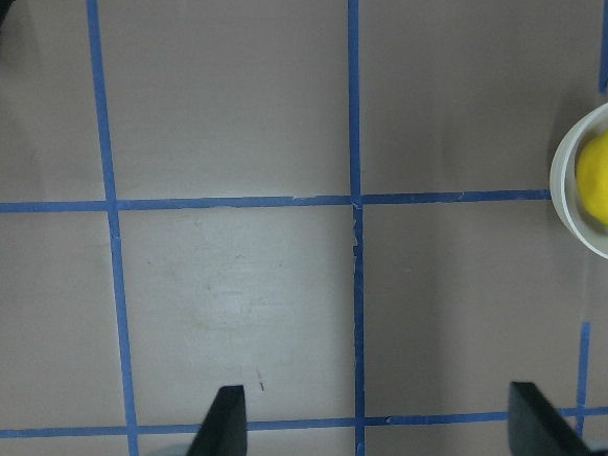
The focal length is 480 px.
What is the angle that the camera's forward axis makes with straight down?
10 degrees.
